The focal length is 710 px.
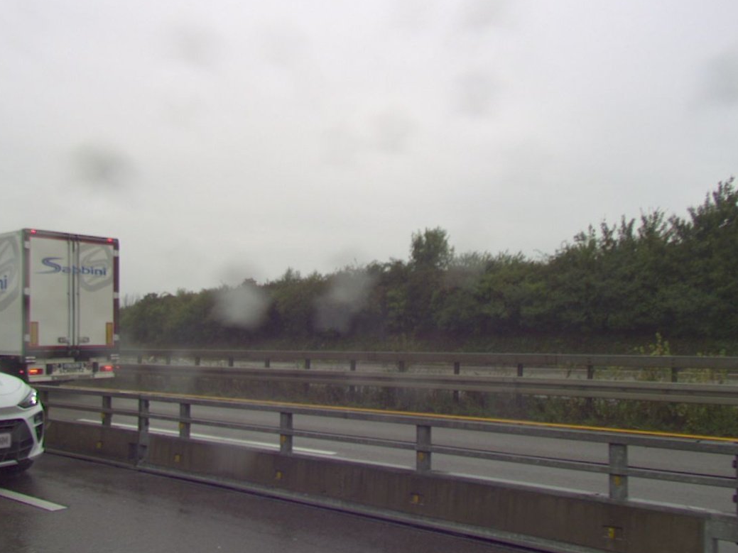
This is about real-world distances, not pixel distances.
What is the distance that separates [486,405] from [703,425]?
3.91 meters

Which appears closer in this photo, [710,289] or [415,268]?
[710,289]

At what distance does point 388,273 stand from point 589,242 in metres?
16.5

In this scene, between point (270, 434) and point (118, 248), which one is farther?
point (118, 248)

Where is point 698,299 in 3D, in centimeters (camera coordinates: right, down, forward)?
(1515, 112, 3416)

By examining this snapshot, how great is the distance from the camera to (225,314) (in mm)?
54985

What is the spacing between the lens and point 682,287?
34.6 m

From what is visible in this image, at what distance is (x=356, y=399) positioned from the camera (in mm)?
15442

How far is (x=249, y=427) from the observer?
11415 millimetres

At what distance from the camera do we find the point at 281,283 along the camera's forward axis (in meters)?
55.4

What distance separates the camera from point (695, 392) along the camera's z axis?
11308mm

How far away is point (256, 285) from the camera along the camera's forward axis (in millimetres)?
56217

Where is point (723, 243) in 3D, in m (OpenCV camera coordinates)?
(16.51, -1.45, 34.93)

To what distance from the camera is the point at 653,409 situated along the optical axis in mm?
11800

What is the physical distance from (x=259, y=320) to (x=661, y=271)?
26842 mm

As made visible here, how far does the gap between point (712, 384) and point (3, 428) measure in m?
11.0

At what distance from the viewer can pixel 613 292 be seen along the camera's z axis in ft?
119

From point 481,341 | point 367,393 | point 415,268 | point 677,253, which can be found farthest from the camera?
point 415,268

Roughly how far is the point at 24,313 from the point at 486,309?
1143 inches

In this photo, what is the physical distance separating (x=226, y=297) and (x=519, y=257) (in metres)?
25.6

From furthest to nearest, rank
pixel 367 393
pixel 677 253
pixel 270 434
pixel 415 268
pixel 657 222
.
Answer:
pixel 415 268 > pixel 657 222 > pixel 677 253 > pixel 367 393 > pixel 270 434

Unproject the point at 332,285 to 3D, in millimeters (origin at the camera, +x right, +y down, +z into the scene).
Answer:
(-2743, 649, 51672)

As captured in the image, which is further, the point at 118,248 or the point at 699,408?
the point at 118,248
